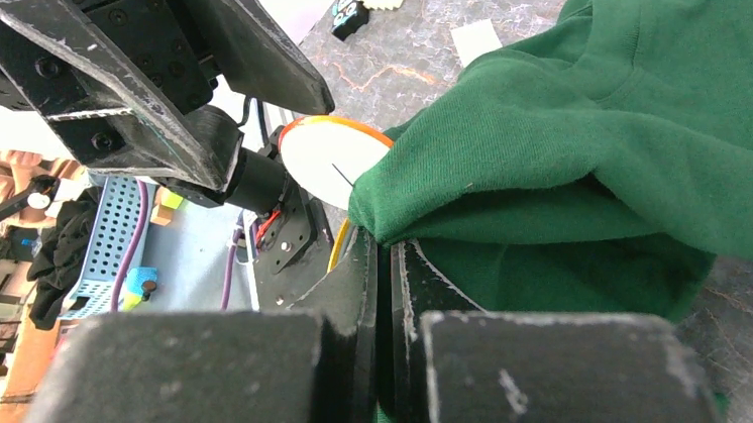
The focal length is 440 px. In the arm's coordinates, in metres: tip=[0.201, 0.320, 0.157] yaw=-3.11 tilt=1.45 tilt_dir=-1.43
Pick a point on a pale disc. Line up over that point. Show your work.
Pale disc: pixel (332, 147)
Spot straight below the gripper: (561, 310)
Error right in the image ≈ 0.012 m (as if seen from straight overhead; perspective puts the point's pixel left of the landing spot)
Error up in the image ≈ 0.010 m
Image right, in the arm's axes = (cos(yaw), sin(yaw)) = (cos(-3.11), sin(-3.11)) = (-1.000, -0.032)
Image up, in the arm's axes = (-sin(yaw), cos(yaw)) = (0.032, -1.000)
Move = error right × image right + error up × image up = 0.012 × (-1.000, -0.032) + 0.010 × (0.032, -1.000) = (-0.012, -0.010) m
New position = tip + move = (0.201, 0.320) + (-0.012, -0.010) = (0.189, 0.310) m
Distance to move = √((-0.012)² + (-0.010)²) = 0.016 m
Already lined up (within 0.02 m)? 0.016 < 0.02, so yes
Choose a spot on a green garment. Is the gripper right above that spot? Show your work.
Green garment: pixel (612, 155)
Spot straight below the gripper: (561, 310)
Error right in the image ≈ 0.069 m
Error up in the image ≈ 0.015 m
Image right, in the arm's axes = (cos(yaw), sin(yaw)) = (cos(-3.11), sin(-3.11)) = (-1.000, -0.032)
Image up, in the arm's axes = (-sin(yaw), cos(yaw)) = (0.032, -1.000)
Move = error right × image right + error up × image up = 0.069 × (-1.000, -0.032) + 0.015 × (0.032, -1.000) = (-0.069, -0.017) m
New position = tip + move = (0.201, 0.320) + (-0.069, -0.017) = (0.132, 0.303) m
Distance to move = √((-0.069)² + (-0.017)²) = 0.071 m
Lined up (within 0.02 m)? 0.071 ≥ 0.02, so no
